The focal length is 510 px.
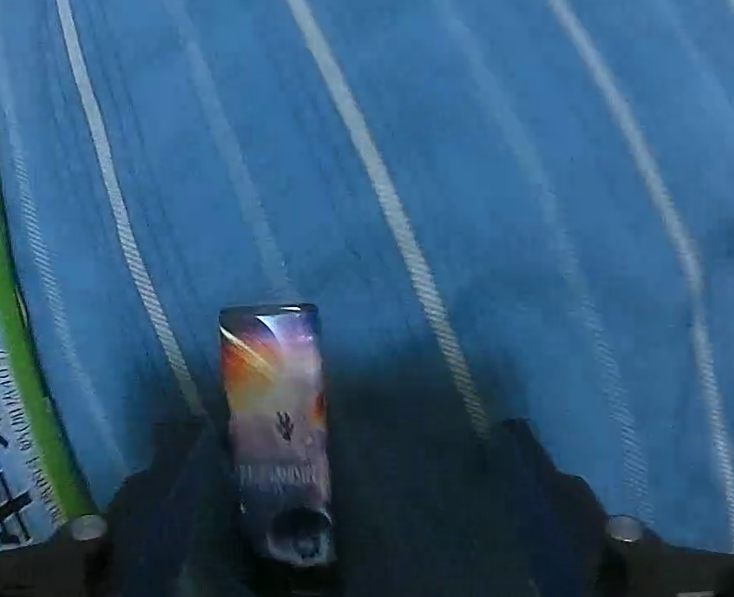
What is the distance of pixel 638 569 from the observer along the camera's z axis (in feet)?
0.206

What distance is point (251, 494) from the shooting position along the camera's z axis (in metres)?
0.103

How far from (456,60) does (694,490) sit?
0.431ft

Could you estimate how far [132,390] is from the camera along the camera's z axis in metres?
0.122

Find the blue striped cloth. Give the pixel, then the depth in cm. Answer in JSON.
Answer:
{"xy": [523, 66], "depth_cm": 11.1}

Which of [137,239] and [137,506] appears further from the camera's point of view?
[137,239]

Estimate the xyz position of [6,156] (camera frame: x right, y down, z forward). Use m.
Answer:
(-0.111, -0.043, 0.122)

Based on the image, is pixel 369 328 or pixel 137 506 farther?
pixel 369 328

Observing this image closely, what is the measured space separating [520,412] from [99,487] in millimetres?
117

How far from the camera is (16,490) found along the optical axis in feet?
0.323

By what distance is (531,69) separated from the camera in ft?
0.365

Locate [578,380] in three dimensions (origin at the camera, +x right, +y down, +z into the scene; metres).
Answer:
(0.051, 0.020, 0.114)

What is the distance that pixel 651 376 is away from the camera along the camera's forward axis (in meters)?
0.112

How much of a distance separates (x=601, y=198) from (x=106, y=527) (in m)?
0.125

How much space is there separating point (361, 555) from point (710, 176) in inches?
5.33

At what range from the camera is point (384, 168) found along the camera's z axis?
0.377 feet

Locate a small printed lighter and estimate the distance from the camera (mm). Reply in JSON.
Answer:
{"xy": [281, 420], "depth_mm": 103}

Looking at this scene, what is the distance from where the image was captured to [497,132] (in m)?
0.113
